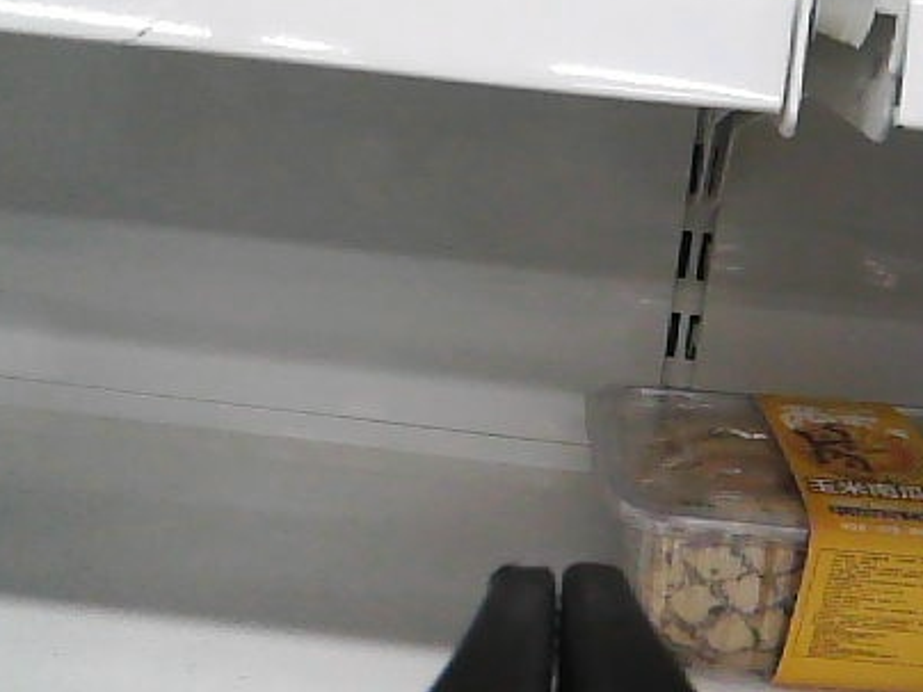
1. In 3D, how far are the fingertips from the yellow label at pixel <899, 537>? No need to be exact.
36cm
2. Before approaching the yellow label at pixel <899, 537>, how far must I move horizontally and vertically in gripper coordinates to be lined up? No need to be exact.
right: 14cm, down: 16cm
